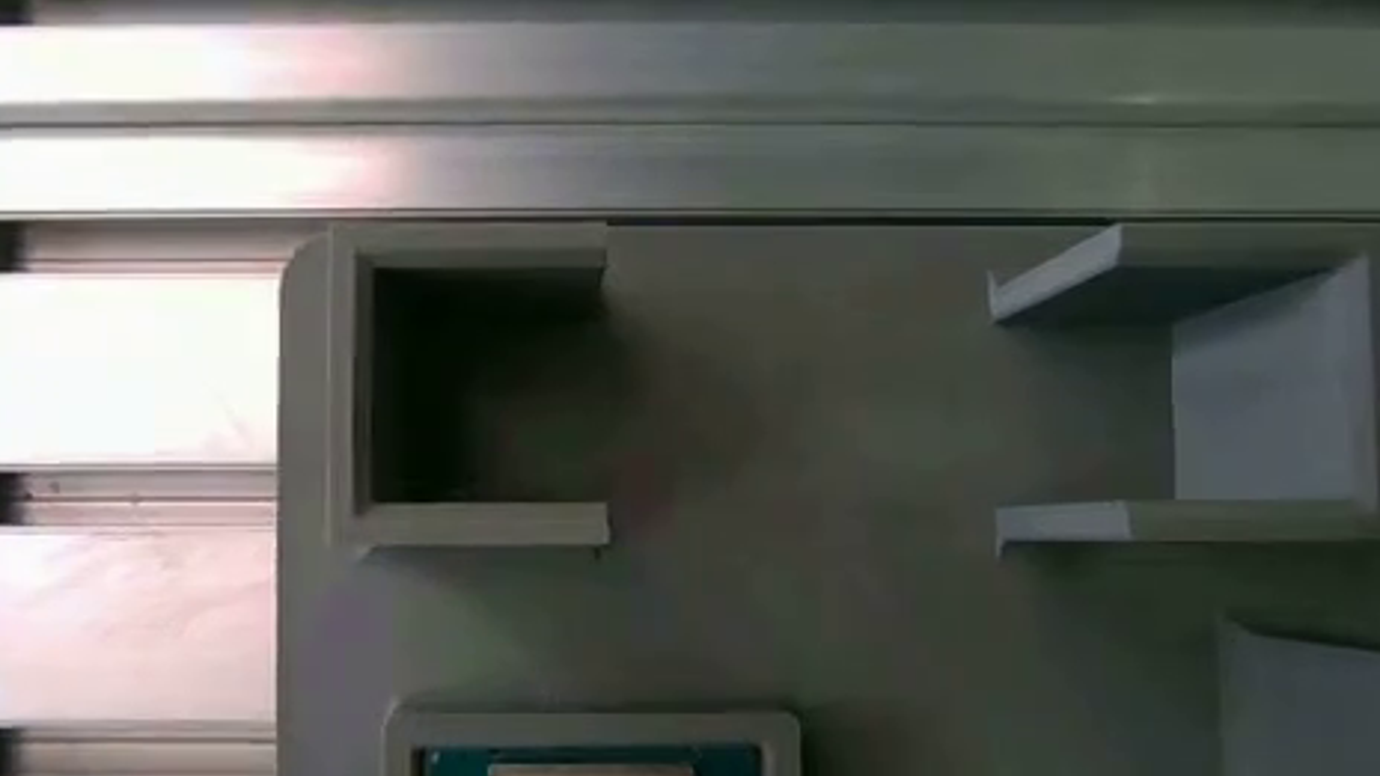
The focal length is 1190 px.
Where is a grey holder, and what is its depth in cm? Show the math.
Location: (1271, 310)
Edge pixels: (1192, 226), (1197, 538)
Size in the image = √((1197 − 1192)² + (538 − 226)²) = 312 px
Real size ≈ 3.7 cm
Distance from the camera = focal length × real size / size in the image = 1190 × 3.7 / 312 = 14.1 cm
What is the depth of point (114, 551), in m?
0.184
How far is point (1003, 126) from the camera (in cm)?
18.6
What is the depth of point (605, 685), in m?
0.175
